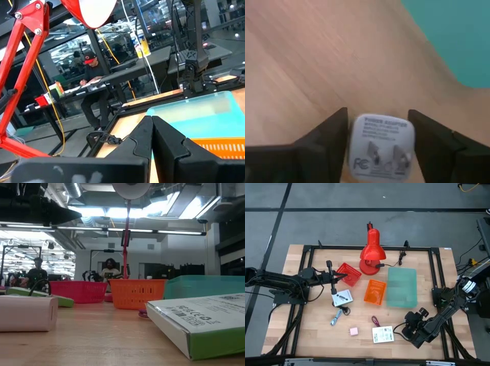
I'm trying to figure out how much farther back point x=113, y=76 is than point x=8, y=99. Any idea (cm)?
Roughly 83.9 centimeters.

Distance from point x=155, y=23 to point x=88, y=48 (cm)?
Roughly 240.0 centimeters.

Which one is less deep in the scene, point x=201, y=73 or point x=42, y=119?
Point x=201, y=73.

